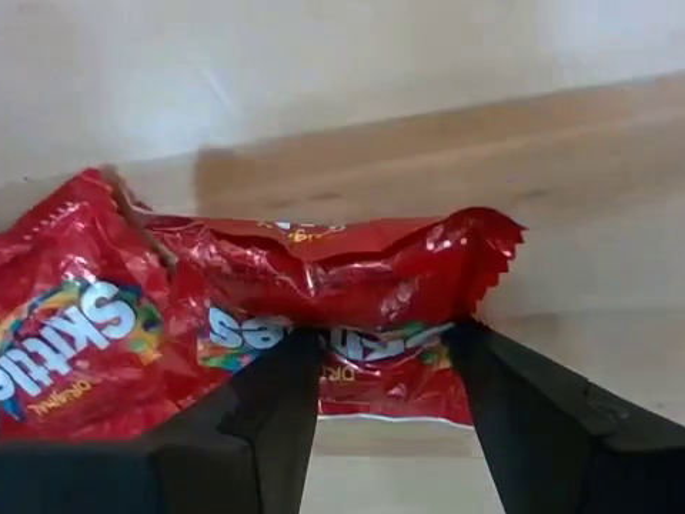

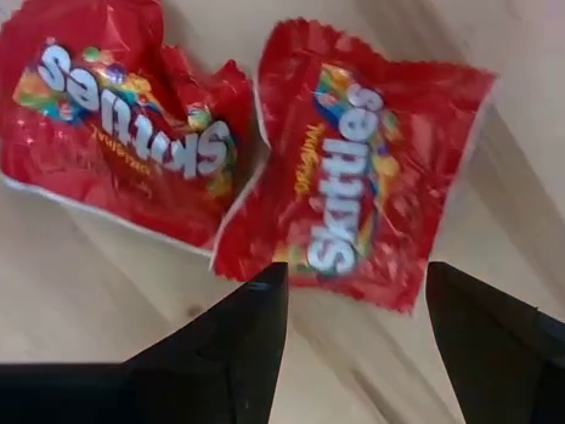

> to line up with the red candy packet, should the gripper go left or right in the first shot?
left
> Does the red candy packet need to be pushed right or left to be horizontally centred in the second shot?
left
